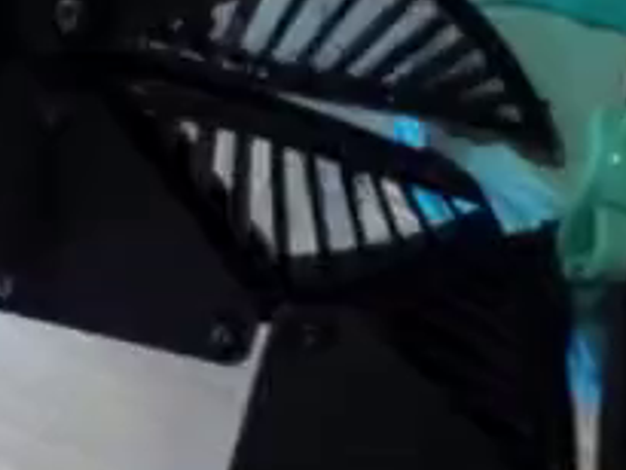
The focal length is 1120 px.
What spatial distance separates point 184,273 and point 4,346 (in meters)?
0.171

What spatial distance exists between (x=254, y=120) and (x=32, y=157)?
3.4 cm

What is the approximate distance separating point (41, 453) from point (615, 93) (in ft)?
0.708

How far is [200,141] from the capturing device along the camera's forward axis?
7.73 inches

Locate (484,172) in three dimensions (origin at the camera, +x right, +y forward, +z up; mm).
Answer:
(33, 220, 12)

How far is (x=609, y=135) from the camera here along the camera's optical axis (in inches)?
7.73

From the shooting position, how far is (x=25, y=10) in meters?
0.182

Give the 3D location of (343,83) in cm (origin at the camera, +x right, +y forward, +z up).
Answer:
(0.5, 19.6, 2.6)

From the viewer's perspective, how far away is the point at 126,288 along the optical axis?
0.195m

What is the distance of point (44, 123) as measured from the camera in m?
0.187

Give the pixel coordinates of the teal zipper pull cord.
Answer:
(621, 157)

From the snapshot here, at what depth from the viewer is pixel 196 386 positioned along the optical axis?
1.117 ft

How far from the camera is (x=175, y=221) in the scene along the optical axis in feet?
0.627

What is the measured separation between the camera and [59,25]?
183 mm
